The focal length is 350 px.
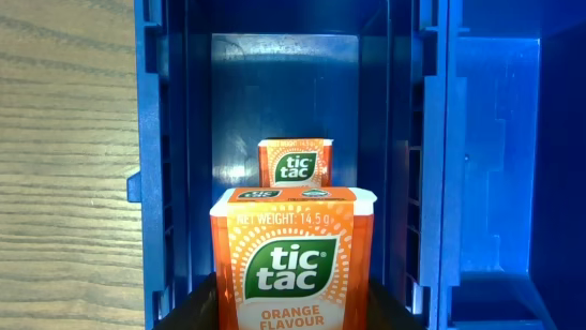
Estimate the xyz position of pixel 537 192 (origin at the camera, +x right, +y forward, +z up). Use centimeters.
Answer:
(13.6, 19.4, -1.5)

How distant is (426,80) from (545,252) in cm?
14.3

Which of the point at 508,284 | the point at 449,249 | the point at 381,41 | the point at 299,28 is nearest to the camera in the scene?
the point at 449,249

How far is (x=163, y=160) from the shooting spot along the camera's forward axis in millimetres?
112

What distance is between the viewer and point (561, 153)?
17.9 cm

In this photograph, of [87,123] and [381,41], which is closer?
[381,41]

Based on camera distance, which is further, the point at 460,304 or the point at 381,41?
the point at 460,304

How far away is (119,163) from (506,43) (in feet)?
0.726

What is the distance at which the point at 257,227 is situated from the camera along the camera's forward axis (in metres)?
0.079

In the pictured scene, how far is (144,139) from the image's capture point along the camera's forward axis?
4.19 inches

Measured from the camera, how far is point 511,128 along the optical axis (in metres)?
0.194

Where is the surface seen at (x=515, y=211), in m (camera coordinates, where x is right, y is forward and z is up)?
(0.126, 0.198, -0.026)

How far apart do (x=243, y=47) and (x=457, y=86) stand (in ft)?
0.363

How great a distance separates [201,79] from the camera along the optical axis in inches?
6.32

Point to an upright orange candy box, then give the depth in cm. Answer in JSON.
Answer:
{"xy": [294, 280], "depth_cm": 8.1}

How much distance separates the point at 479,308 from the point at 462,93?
12.8 centimetres

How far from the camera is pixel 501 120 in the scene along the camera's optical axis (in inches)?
7.64

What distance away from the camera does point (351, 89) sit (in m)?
0.186
